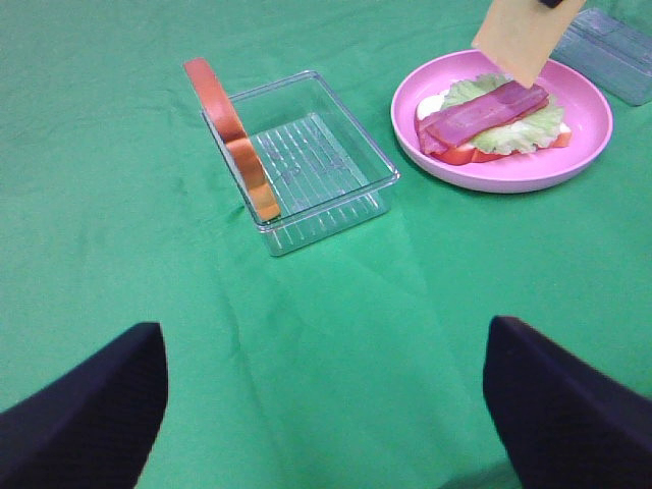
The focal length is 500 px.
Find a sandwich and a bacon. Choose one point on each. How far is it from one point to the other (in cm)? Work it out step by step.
Sandwich: at (485, 119), depth ≈ 48.2 cm
Bacon: at (451, 126), depth ≈ 48.9 cm
Gap in the image plane ≈ 3.0 cm
Depth gap = 48.9 − 48.2 = 0.7 cm
Distance = √(gap in the image plane² + depth gap²) = √(3.0² + 0.7²) = 3.1 cm
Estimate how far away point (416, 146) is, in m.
0.509
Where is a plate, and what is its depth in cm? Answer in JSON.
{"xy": [544, 168], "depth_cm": 48.5}
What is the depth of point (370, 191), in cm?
43.1
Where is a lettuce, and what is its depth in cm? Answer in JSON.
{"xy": [535, 131], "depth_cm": 48.7}
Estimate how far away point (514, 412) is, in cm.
10.5
